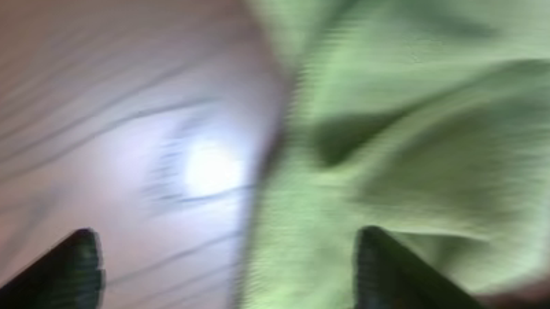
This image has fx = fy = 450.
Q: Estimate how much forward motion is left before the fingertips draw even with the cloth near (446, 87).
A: It's 10.9 centimetres.
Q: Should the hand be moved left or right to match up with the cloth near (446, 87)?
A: Easy: right.
